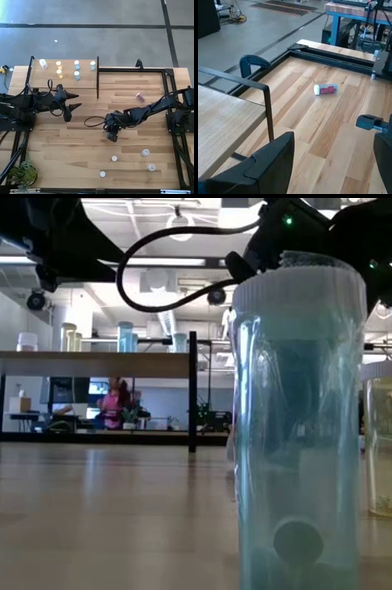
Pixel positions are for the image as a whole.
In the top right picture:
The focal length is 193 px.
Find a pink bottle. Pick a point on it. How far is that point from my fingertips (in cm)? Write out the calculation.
Where the fingertips would meet: pixel (338, 141), depth ≈ 11.0 cm
Pink bottle: pixel (325, 89), depth ≈ 52.9 cm
Ahead = object depth - fingertip depth = 52.9 - 11.0 = 41.9 cm
Right of the fingertips ≈ 0.4 cm
Down from the fingertips ≈ -7.1 cm
Total distance = √(ahead² + right² + down²) = √(41.9² + 0.4² + (-7.1)²) = 42.5 cm
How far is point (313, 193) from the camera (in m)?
0.32
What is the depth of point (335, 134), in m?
0.42
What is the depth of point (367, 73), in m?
0.64
